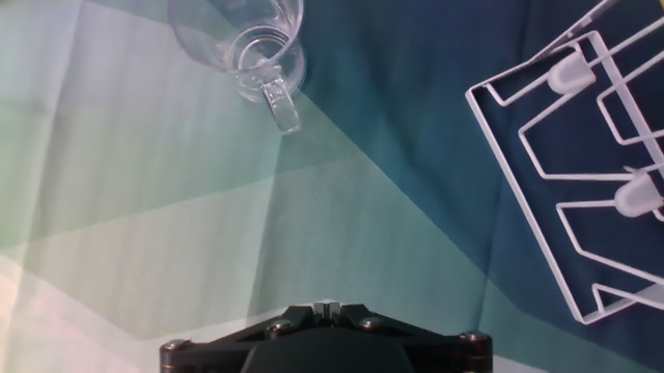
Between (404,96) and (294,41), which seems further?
(404,96)

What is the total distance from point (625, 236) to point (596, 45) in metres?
0.177

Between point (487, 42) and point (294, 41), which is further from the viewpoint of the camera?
point (487, 42)

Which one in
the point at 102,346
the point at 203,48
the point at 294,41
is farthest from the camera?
the point at 102,346

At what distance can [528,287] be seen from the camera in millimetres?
429

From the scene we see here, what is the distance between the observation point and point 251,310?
43.0cm

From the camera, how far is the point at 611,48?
0.437 meters

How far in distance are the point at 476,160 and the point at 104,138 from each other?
34.8 centimetres

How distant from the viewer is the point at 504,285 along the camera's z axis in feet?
1.409

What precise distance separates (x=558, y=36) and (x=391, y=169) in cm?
19.9

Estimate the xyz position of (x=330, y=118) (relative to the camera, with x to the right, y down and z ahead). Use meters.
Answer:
(-0.004, -0.060, 0.439)

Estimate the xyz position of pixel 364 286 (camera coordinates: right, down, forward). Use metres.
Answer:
(0.027, 0.096, 0.431)

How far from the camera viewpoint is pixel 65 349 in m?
0.429

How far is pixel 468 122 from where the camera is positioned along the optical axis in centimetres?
43.8

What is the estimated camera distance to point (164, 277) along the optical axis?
433 millimetres

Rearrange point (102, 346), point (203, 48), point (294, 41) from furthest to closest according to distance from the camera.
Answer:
point (102, 346) > point (203, 48) > point (294, 41)

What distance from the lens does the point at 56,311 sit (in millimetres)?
431

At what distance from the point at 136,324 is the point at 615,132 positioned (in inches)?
18.57

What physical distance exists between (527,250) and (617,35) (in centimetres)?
21.7

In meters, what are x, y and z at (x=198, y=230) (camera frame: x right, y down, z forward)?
(-0.126, 0.045, 0.435)

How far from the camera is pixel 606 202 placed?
0.429 m

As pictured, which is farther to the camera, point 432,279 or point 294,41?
point 432,279

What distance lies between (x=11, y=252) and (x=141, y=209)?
126 millimetres
